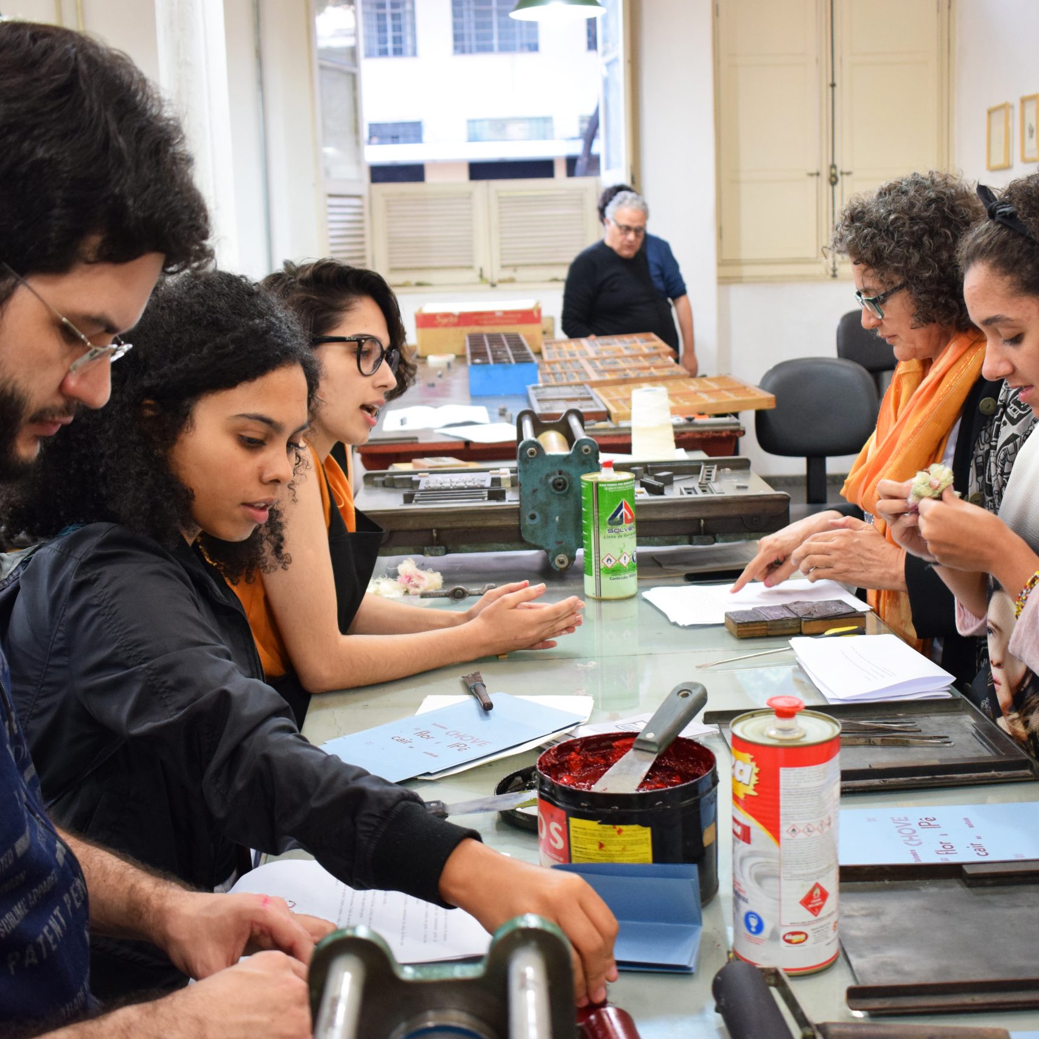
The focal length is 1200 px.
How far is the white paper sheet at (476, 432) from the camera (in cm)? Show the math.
Endpoints: (435, 432), (516, 428)
True size ≈ 28.3 cm
Size in the image = √((516 - 435)² + (432 - 428)²) = 81 px
Distance from the camera = focal length × true size / size in the image = 1200 × 28.3 / 81 = 419.3 cm
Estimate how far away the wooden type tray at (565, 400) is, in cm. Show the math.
Endpoints: (528, 402), (603, 403)
True size ≈ 28.2 cm
Size in the image = √((603 - 528)² + (403 - 402)²) = 75 px
Distance from the camera = focal length × true size / size in the image = 1200 × 28.2 / 75 = 451.2 cm
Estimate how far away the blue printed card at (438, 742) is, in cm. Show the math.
Endpoints: (322, 748), (587, 716)
True size ≈ 40.4 cm
Size in the image = √((587 - 322)² + (748 - 716)²) = 267 px
Distance from the camera = focal length × true size / size in the image = 1200 × 40.4 / 267 = 181.6 cm
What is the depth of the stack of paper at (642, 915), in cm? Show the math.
Endpoints: (553, 866), (697, 866)
True size ≈ 14.2 cm
Size in the image = 697 - 553 = 144 px
Distance from the camera = focal length × true size / size in the image = 1200 × 14.2 / 144 = 118.3 cm
